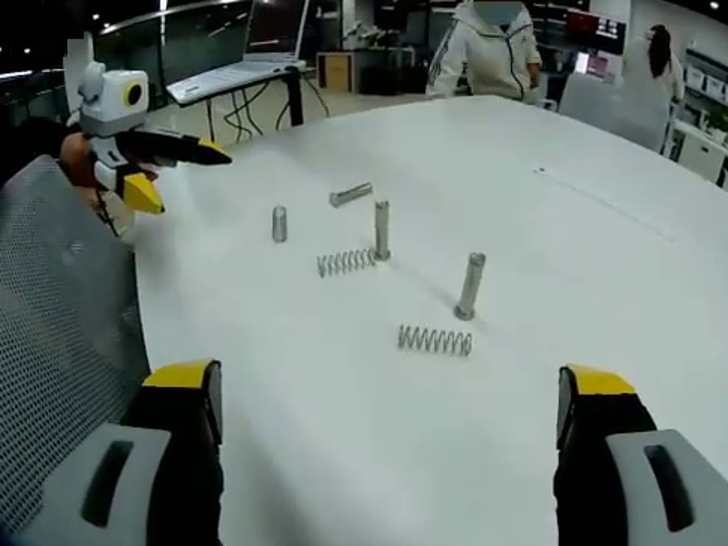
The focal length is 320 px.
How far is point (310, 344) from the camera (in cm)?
21.9
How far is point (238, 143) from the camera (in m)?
0.613
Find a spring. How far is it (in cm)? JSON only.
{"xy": [412, 338], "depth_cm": 22.3}
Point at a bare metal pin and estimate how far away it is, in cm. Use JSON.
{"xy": [477, 261], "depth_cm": 21.0}
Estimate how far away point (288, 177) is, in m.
0.456
